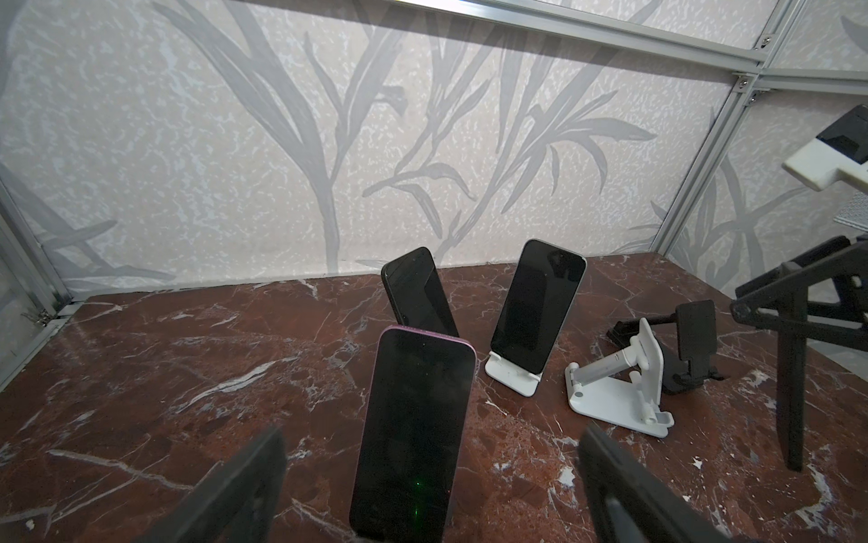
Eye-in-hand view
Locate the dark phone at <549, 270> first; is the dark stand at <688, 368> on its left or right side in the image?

right

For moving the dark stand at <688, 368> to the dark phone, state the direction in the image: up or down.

up

